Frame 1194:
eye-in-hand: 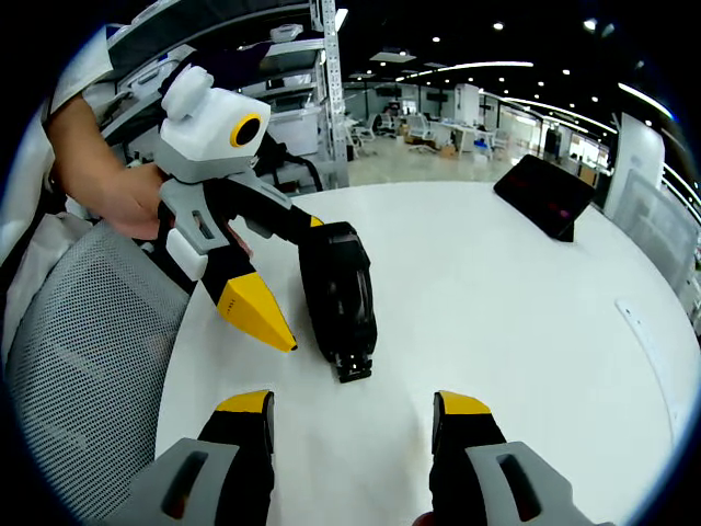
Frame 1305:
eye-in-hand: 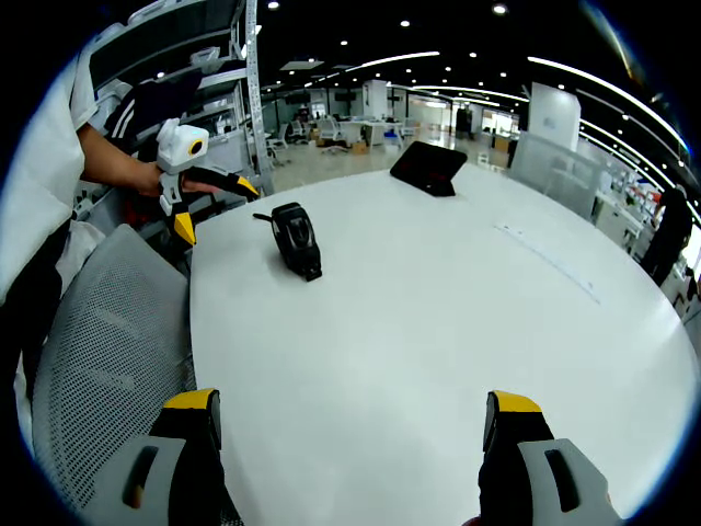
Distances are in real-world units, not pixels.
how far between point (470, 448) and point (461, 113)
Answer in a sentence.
I'd say 261.7 in.
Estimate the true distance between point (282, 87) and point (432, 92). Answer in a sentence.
The distance is about 149.5 in.
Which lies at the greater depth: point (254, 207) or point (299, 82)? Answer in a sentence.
It would be point (299, 82).
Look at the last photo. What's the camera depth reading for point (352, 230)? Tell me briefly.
15.8 in or so.
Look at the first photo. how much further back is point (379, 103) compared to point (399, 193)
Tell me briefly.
Estimated 154.7 in.
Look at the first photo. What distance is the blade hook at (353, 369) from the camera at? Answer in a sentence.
The blade hook at (353, 369) sits about 6.3 in away.
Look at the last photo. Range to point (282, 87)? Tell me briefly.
157.1 in.
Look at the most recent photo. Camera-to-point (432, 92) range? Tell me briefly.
About 171.3 in.
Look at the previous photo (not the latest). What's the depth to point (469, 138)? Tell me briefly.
Roughly 132.7 in from the viewpoint.
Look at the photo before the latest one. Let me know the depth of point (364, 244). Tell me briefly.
Somewhere near 11.7 in.
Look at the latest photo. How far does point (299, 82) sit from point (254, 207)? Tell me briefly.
approx 234.9 in
